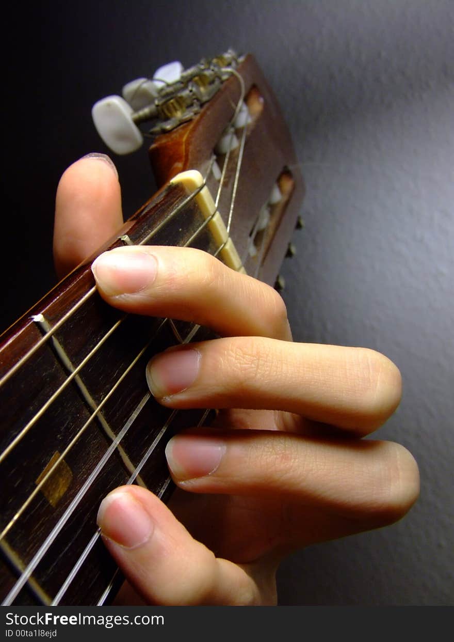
1. camera to the guitar headstock distance pls
26.7 centimeters
2. Find the distance between the tuning peg @ (x=120, y=123) and the camera.
26.8 centimeters
